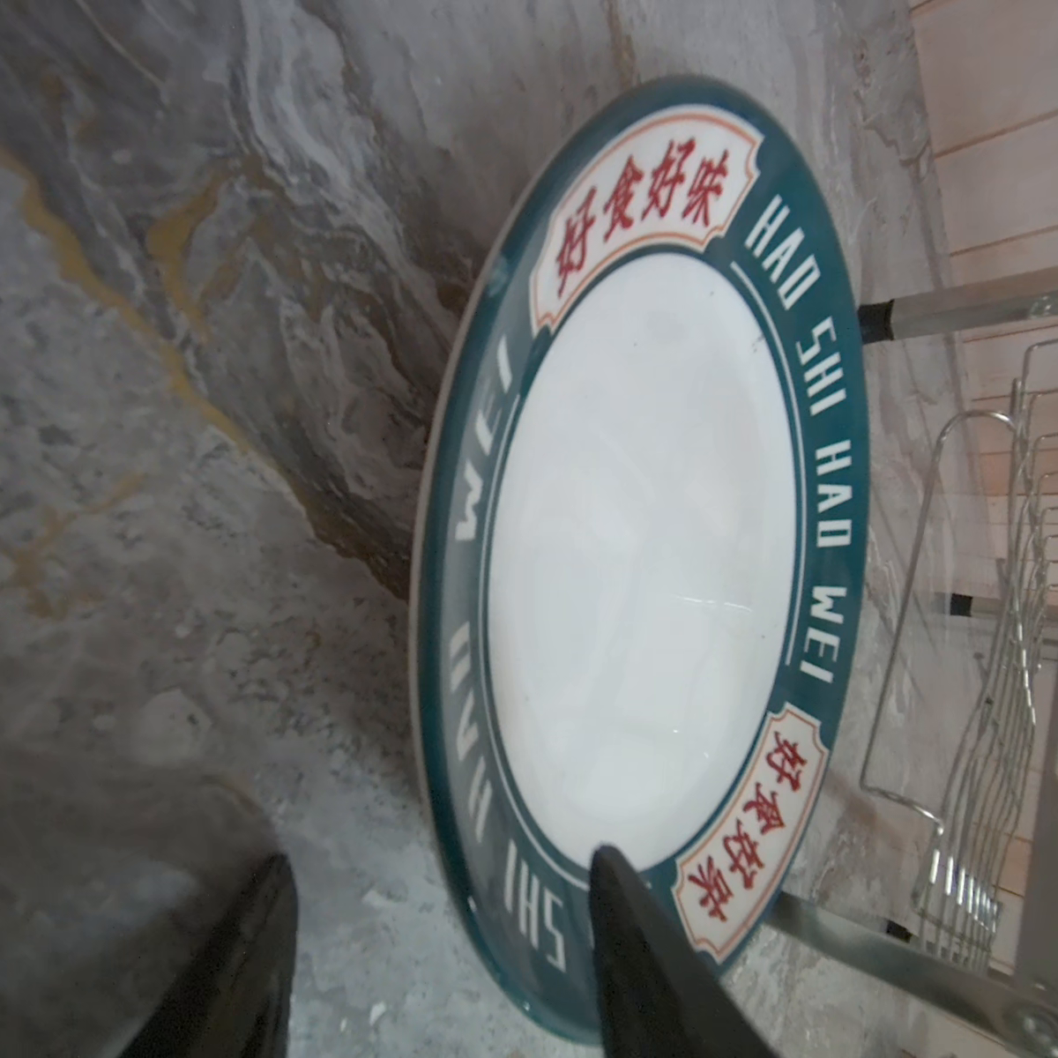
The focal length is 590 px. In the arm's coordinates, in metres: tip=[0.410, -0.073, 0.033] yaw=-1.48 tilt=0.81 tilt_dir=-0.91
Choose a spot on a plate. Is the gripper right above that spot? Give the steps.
Plate: at (637, 560)
Spot straight below the gripper: (445, 876)
Gap right in the picture: about 0.070 m
Gap up in the picture: about 0.043 m
Picture right, in the arm's axes = (cos(yaw), sin(yaw)) = (cos(-1.48), sin(-1.48)) = (0.091, -0.996)
Picture up, in the arm's axes = (-sin(yaw), cos(yaw)) = (0.996, 0.091)
Move = gap right * picture right + gap up * picture up = 0.070 * (0.091, -0.996) + 0.043 * (0.996, 0.091) = (0.049, -0.066) m
Goal = tip + move = (0.410, -0.073) + (0.049, -0.066) = (0.459, -0.139) m
Length of the move = sqrt(0.049^2 + (-0.066)^2) = 0.082 m
Lined up (within 0.02 m)? 0.082 >= 0.02, so no
